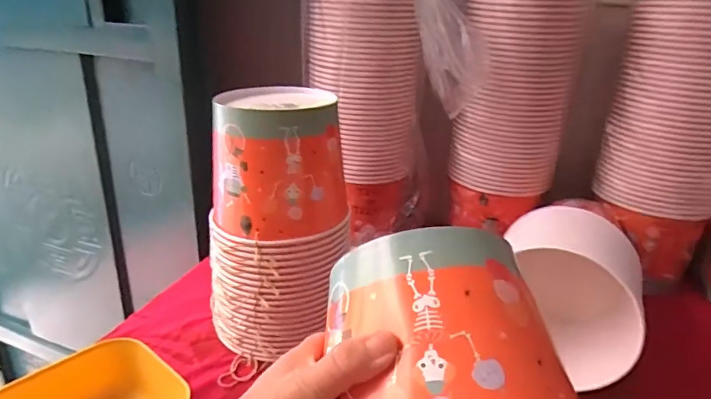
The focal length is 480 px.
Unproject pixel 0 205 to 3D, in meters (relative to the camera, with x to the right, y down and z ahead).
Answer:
(-0.816, 0.014, 1.103)

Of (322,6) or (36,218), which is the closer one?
(322,6)

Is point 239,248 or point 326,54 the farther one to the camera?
point 326,54

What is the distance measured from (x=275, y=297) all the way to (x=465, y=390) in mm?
309

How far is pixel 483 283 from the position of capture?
0.270 m

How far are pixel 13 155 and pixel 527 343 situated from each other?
118.4 cm

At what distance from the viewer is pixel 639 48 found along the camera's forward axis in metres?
0.638

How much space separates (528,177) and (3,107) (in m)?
1.081

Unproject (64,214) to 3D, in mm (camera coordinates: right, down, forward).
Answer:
(-545, 29, 899)

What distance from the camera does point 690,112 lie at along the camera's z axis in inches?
24.32

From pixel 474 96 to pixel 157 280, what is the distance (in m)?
0.637

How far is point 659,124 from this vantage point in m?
0.641

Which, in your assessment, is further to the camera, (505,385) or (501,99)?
(501,99)

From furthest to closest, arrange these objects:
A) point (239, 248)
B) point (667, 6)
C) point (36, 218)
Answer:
1. point (36, 218)
2. point (667, 6)
3. point (239, 248)

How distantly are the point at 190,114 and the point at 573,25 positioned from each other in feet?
1.775

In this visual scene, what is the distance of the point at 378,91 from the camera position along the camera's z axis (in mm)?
690

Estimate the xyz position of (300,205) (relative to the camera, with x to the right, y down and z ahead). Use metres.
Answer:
(-0.057, 0.006, 0.500)

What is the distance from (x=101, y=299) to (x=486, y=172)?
3.437ft

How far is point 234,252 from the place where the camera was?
50.8 centimetres

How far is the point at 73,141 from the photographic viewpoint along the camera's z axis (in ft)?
3.648

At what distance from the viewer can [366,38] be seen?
2.135 ft

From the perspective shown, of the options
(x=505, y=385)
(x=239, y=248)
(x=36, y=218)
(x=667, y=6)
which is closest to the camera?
(x=505, y=385)

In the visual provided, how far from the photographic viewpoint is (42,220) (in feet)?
3.296
